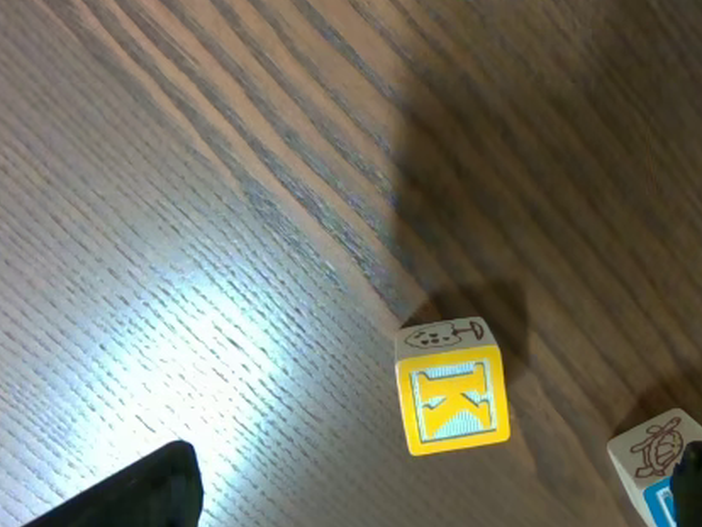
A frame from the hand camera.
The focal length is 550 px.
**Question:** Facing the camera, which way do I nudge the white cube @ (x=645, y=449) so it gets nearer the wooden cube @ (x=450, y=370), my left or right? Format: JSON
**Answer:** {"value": "right"}

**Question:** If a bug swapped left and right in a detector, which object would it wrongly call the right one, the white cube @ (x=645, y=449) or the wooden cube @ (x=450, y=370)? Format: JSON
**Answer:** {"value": "the wooden cube"}

